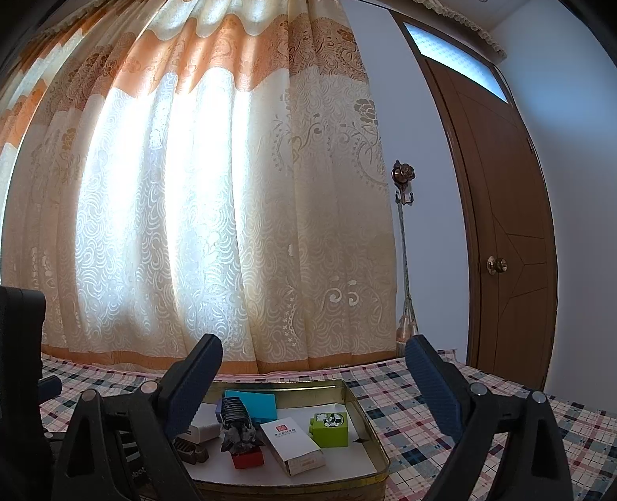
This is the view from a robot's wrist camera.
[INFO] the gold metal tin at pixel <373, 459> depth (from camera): 6 inches.
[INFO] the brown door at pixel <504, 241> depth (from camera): 28 inches.
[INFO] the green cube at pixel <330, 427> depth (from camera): 8 inches.
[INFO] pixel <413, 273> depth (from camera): 23 inches.
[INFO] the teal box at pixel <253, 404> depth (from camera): 10 inches.
